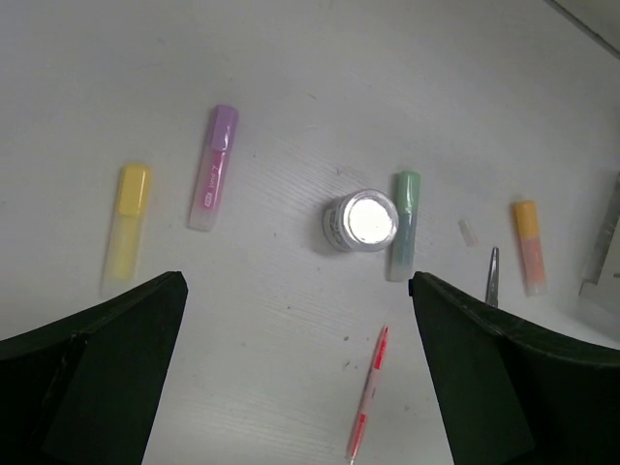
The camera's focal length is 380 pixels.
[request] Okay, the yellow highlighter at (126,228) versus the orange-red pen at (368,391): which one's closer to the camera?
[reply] yellow highlighter
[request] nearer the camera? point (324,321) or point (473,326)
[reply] point (473,326)
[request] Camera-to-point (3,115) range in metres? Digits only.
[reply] 0.307
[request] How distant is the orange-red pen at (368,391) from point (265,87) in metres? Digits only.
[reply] 0.329
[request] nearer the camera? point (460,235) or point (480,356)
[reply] point (480,356)
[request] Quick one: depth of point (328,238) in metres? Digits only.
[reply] 0.382
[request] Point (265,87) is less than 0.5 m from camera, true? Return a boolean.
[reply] True
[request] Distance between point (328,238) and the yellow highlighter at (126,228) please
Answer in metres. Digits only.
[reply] 0.186
